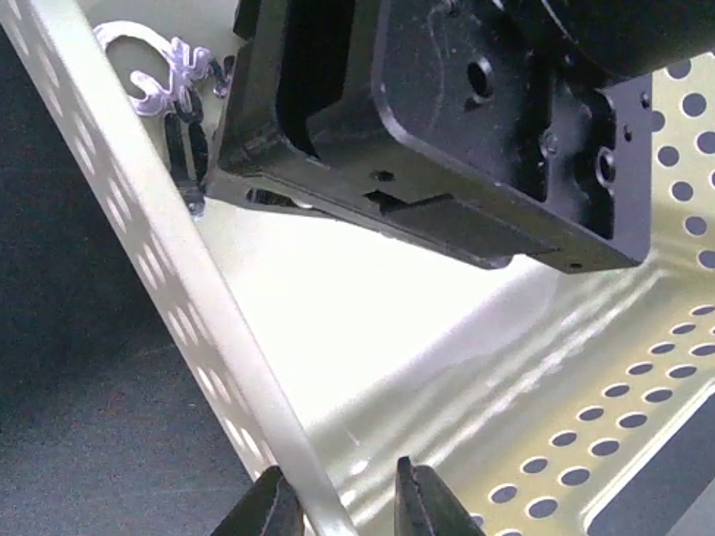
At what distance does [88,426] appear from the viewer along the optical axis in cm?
14.1

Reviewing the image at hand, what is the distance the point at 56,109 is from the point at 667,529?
26.0cm

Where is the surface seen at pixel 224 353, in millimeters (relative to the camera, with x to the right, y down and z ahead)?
(-18, 12, 78)

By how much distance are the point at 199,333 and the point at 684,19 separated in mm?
85

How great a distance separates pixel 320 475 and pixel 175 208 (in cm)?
4.4

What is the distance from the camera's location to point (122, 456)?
14.3 cm

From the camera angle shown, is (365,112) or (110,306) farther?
(110,306)

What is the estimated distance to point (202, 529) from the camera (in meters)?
0.149

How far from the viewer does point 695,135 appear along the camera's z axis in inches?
8.72

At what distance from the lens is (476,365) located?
201 millimetres

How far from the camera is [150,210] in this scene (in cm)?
7.6

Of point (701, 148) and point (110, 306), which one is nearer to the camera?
point (110, 306)

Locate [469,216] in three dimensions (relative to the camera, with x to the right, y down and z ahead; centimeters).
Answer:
(1.8, -0.8, 9.2)

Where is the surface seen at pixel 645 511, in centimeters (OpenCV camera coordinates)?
(11.5, 9.7, 22.4)

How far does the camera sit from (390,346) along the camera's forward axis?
7.36 inches

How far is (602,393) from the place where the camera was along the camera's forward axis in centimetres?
19.6

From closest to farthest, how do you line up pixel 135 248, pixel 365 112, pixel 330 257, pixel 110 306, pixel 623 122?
pixel 365 112 < pixel 623 122 < pixel 135 248 < pixel 110 306 < pixel 330 257

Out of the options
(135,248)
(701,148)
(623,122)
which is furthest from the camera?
(701,148)

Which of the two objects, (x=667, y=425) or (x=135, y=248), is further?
(x=667, y=425)

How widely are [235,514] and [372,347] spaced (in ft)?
0.379

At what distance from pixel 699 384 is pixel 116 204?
17.6cm

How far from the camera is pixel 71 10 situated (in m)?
0.074
